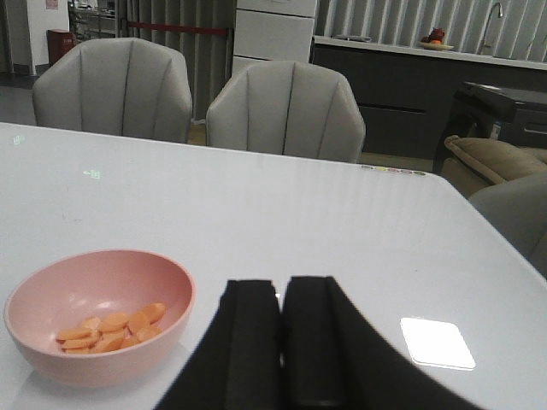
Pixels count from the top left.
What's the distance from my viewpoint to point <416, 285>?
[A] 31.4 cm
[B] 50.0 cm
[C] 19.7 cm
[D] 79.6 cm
B

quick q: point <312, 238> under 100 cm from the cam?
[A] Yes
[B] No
A

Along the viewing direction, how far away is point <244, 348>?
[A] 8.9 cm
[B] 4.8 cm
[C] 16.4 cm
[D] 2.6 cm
A

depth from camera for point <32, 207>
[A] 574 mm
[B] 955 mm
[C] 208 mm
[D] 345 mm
A

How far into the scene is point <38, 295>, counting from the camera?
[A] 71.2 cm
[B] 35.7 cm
B

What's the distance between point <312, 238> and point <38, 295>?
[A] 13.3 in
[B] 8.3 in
A

